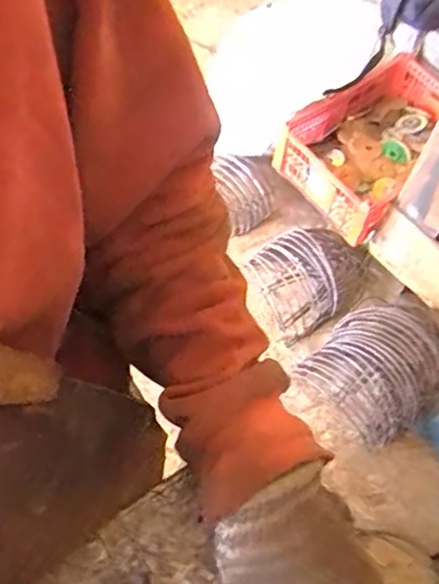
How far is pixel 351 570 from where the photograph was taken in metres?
0.299

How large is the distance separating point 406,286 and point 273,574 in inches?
44.42

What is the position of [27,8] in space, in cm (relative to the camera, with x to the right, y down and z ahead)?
(-5.9, -8.7, 17.7)

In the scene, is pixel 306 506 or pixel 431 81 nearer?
pixel 306 506

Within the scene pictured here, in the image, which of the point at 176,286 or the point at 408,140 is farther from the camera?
the point at 408,140

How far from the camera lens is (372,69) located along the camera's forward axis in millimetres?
1442

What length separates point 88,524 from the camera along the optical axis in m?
0.395

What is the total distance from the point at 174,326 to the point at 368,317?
1014 millimetres

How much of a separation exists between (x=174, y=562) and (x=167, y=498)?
0.042 meters

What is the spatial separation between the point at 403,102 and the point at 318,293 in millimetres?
527

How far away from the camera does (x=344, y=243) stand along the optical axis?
55.94 inches

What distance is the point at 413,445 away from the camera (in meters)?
1.266

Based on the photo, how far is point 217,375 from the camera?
32.4 centimetres

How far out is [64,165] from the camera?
8.48 inches

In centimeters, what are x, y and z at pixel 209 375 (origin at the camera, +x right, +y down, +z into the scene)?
(-0.5, 4.7, 32.5)

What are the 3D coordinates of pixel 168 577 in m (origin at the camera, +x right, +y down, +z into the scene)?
(-0.034, 0.192, 0.382)

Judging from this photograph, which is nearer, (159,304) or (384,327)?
(159,304)

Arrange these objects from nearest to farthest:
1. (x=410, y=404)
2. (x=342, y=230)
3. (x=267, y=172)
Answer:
(x=410, y=404) → (x=342, y=230) → (x=267, y=172)

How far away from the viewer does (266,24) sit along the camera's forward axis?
1.512 metres

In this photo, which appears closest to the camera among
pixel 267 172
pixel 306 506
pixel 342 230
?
pixel 306 506

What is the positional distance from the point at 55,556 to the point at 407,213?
1.059m

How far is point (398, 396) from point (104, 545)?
911mm

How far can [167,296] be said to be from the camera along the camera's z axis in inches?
13.15
